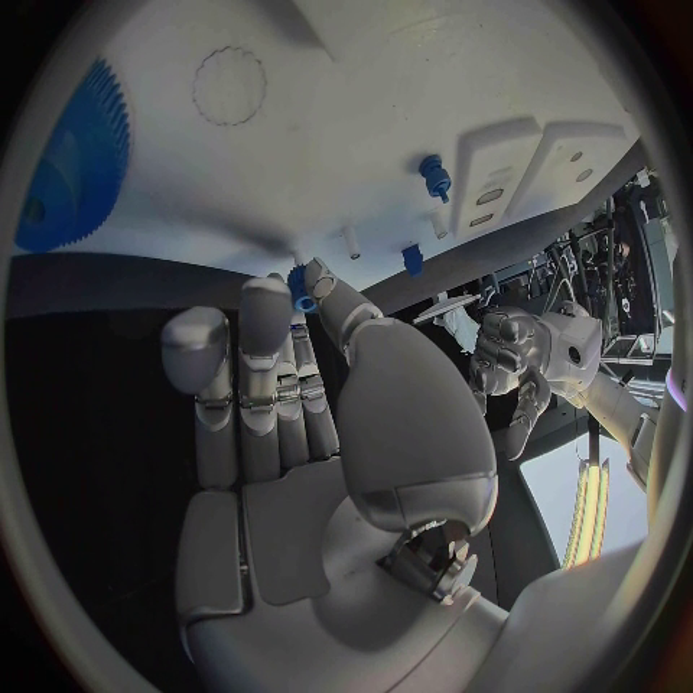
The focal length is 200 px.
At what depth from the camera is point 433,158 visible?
8.0cm

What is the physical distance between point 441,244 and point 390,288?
0.143 meters

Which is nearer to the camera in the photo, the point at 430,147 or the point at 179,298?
the point at 430,147

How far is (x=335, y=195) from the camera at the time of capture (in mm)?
95

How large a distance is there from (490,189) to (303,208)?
132 millimetres

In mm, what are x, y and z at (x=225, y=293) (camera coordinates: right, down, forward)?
(-110, -40, 165)

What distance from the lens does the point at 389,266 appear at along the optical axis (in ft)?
0.732

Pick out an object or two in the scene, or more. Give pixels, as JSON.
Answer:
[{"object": "blue gear", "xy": [72, 160]}]

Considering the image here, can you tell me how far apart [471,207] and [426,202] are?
40 millimetres

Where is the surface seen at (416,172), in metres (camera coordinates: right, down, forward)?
(0.044, -0.080, 0.091)

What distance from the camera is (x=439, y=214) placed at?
134mm

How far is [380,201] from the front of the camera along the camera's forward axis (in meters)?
0.110

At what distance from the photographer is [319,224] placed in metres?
0.116

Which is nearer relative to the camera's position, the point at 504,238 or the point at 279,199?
the point at 279,199

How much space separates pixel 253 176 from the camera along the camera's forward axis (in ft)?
0.219

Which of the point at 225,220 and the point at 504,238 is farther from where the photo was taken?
the point at 504,238

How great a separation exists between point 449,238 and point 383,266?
3.23 inches

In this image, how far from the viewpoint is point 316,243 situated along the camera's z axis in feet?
0.445
